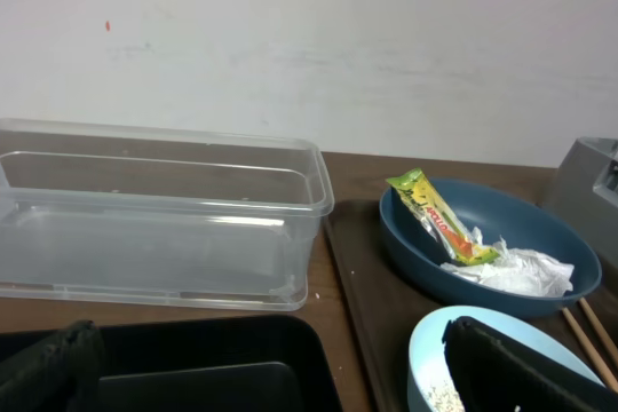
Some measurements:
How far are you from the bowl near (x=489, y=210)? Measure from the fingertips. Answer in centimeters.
42.0 centimeters

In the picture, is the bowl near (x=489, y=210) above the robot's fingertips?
Yes

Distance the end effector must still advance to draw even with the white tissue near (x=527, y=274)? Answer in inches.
8.1 inches

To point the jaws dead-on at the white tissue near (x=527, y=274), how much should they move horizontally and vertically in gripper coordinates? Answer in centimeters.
Right 23.4 centimeters, down 13.2 centimeters

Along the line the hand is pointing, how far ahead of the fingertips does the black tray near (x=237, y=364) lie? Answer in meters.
0.119 meters

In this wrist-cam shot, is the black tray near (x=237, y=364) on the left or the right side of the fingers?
Left

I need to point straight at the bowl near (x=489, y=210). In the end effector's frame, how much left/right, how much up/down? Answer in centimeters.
Right 25.2 centimeters, down 12.0 centimeters

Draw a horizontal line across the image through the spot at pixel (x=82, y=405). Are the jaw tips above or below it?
Above

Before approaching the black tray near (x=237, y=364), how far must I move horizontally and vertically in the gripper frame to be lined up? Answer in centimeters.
Left 2.5 centimeters, down 14.7 centimeters

